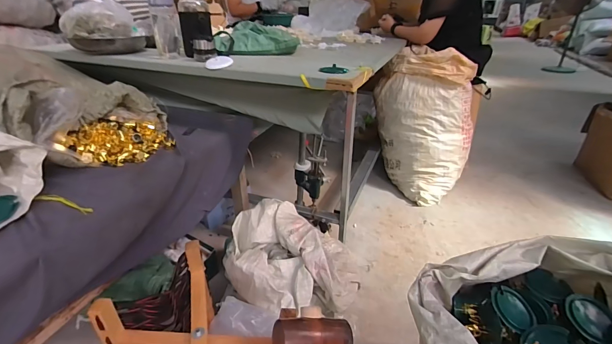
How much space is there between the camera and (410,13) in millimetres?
1813

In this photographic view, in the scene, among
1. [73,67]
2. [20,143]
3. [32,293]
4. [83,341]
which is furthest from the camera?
[73,67]

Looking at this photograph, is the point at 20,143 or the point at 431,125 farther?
the point at 431,125

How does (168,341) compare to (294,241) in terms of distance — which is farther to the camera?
(294,241)

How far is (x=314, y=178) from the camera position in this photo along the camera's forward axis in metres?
1.239

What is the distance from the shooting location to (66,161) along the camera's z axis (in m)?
0.681

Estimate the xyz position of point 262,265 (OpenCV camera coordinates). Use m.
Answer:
(-0.107, 0.233, 0.785)

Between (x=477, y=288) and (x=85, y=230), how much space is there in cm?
72.6

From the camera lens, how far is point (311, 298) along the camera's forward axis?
801mm

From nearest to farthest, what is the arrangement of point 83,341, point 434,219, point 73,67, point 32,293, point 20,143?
1. point 32,293
2. point 20,143
3. point 83,341
4. point 73,67
5. point 434,219

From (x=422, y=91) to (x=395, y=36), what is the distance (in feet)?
1.368

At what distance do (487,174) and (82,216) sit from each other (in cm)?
175.3

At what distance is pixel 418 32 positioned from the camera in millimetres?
1496

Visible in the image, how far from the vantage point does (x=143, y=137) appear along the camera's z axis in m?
0.822

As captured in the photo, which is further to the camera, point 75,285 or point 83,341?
point 83,341

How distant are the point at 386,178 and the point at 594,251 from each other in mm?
1136

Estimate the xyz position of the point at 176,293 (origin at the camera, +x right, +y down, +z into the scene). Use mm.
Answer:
(-298, 280, 724)

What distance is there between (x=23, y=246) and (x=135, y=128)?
0.424m

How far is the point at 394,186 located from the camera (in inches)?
62.50

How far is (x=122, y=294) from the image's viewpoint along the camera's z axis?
0.823 m

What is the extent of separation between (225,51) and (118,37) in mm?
312

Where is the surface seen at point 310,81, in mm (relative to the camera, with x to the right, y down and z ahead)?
(10, -215, 760)

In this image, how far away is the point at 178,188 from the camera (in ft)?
2.479
